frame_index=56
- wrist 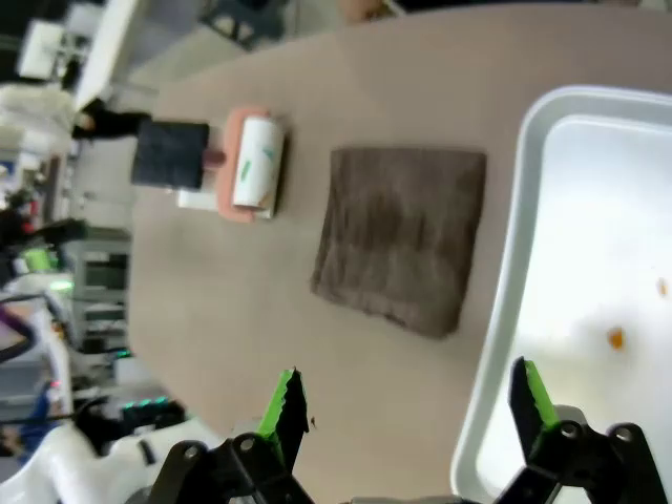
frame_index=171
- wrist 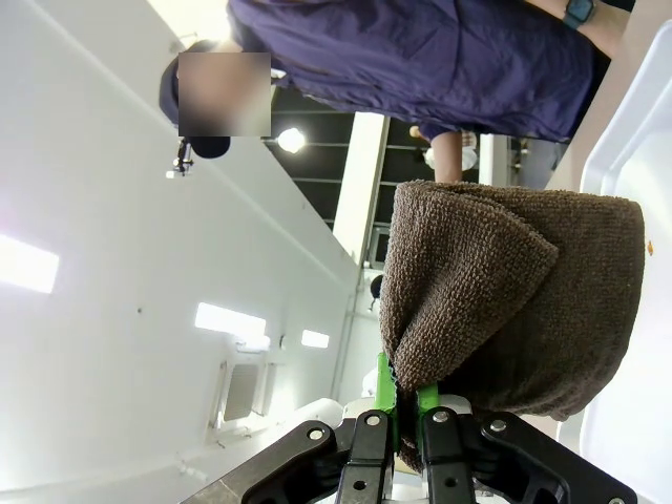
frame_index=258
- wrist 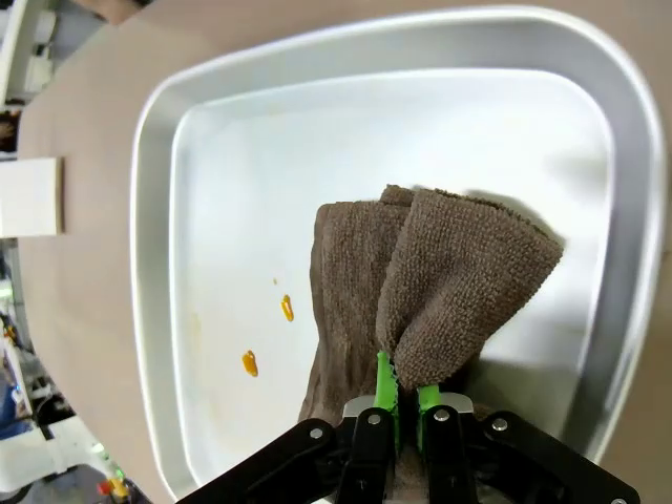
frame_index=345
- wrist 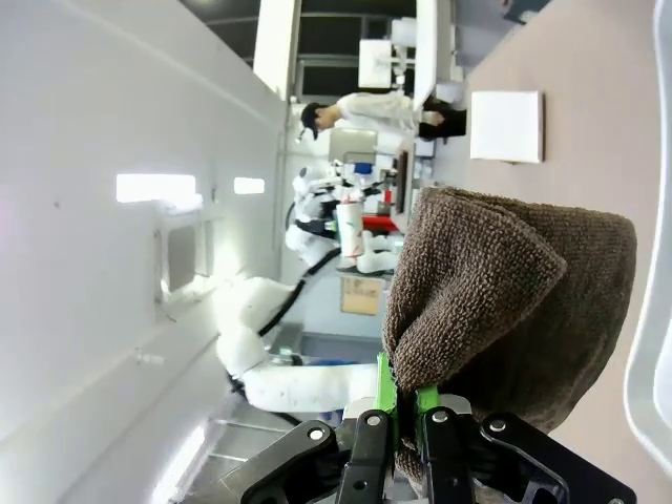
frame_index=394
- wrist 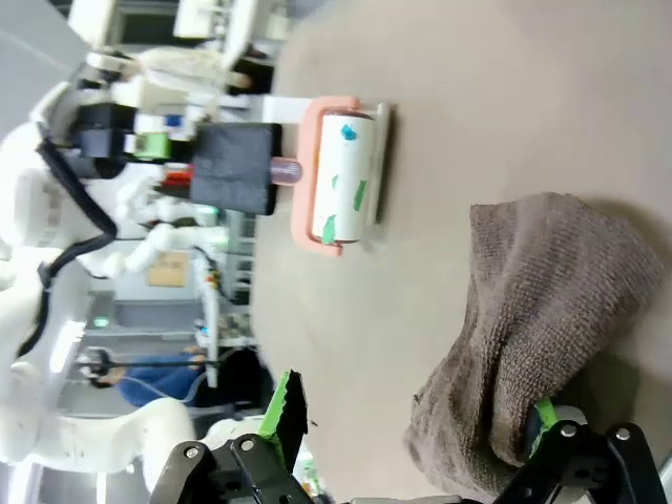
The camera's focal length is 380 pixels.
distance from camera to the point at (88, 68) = 12 inches
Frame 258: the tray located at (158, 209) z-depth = 10 inches
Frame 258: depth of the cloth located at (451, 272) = 5 inches
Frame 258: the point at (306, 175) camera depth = 7 inches
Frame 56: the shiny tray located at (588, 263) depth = 10 inches
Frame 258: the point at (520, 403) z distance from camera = 5 inches
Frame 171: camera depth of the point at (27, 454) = 48 inches
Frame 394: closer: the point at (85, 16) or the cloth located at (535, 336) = the cloth located at (535, 336)
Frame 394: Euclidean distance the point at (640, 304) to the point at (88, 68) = 19 inches
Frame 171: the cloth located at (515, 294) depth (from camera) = 4 inches
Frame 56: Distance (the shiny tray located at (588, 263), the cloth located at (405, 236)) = 6 inches
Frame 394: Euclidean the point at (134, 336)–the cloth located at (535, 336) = 211 inches
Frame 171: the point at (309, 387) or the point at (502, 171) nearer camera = the point at (502, 171)
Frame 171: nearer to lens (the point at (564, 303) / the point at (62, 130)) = the point at (564, 303)
